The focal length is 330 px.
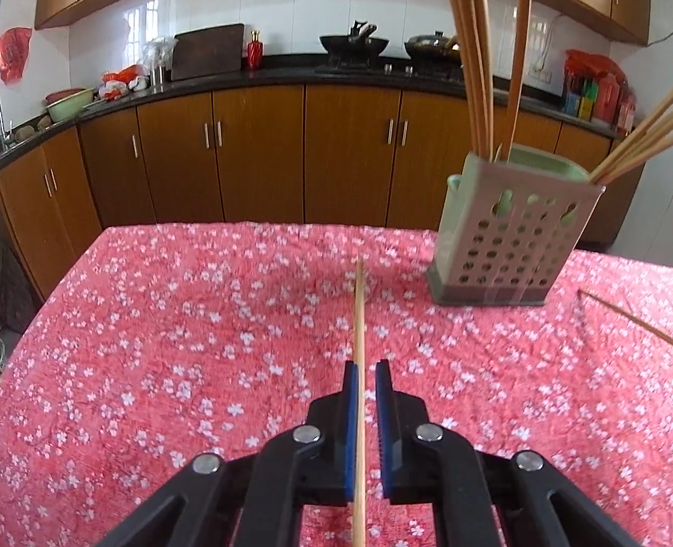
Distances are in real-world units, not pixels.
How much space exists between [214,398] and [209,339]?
0.057 m

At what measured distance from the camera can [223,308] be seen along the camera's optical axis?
274 millimetres

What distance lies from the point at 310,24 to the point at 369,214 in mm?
1102

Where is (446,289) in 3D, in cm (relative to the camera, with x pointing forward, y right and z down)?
(27.7, 9.7, 1.4)

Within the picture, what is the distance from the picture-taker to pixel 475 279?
10.61 inches

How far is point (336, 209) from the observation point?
143.8 centimetres

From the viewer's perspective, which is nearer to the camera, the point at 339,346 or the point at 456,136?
the point at 339,346

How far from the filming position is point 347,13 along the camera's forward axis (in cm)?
130.2

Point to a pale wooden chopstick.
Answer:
(358, 316)

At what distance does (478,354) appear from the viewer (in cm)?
24.0

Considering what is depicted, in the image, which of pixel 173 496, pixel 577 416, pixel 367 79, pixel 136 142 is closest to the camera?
pixel 173 496

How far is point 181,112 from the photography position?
1117 mm

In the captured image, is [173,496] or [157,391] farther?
[157,391]

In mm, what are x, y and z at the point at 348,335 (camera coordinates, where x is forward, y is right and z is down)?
(256, 10, 49)

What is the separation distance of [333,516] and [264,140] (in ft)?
4.299

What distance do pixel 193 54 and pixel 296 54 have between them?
22.56 inches

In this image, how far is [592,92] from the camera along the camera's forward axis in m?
1.247

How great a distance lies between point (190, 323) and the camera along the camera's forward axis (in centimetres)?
25.9
